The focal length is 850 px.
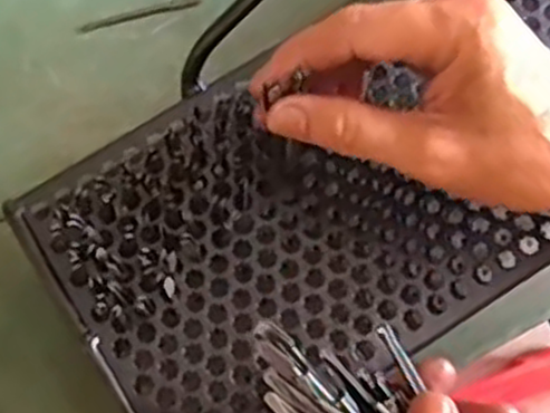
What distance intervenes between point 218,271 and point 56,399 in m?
0.12

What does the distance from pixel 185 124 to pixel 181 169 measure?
2.1cm

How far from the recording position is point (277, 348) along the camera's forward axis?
1.036 feet

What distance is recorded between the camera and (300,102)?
0.31 m

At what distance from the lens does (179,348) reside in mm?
345

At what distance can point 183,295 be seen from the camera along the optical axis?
13.87 inches

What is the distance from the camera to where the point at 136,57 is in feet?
1.48

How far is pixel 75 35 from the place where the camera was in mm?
455

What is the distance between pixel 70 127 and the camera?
44.2cm

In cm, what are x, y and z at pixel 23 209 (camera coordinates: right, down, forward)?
(-11.0, 0.1, 36.3)

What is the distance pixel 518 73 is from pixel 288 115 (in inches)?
3.13

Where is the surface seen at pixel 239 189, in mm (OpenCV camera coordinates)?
(-16, -8, 366)

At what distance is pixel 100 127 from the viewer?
441mm

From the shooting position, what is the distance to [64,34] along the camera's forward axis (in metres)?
0.46

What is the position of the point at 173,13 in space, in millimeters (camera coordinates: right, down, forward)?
(-56, -106, 462)

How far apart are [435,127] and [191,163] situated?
4.50 inches
